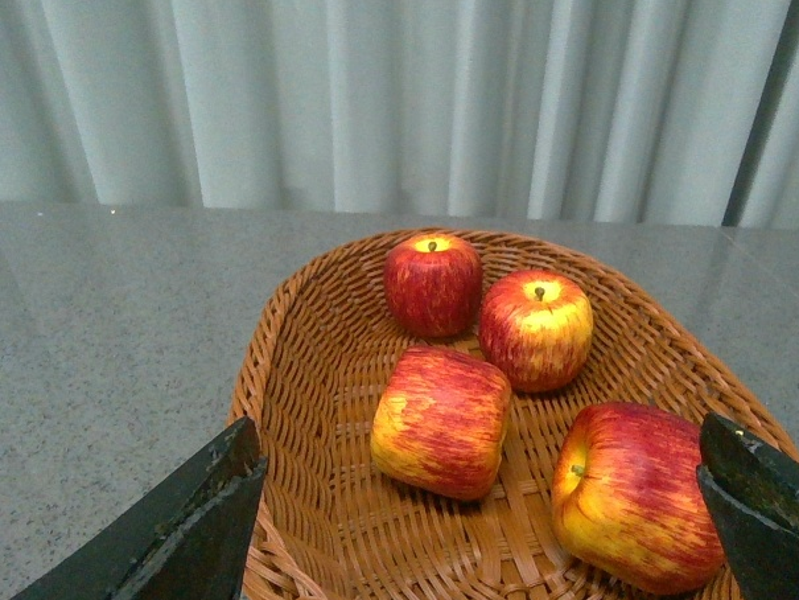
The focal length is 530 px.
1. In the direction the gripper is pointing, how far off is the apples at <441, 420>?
Approximately 0.093 m.
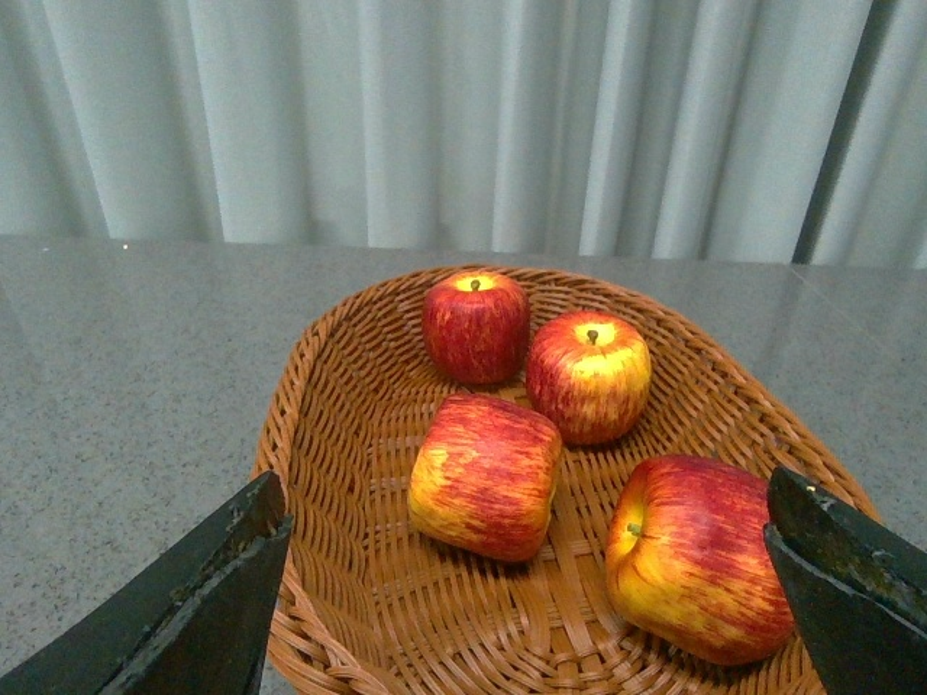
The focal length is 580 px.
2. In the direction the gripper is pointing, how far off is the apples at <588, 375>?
Approximately 0.176 m.
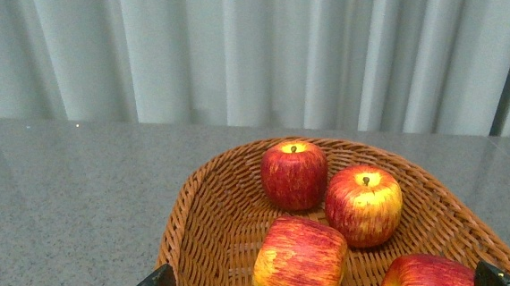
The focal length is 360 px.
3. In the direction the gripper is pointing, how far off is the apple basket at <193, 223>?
Approximately 0.166 m.
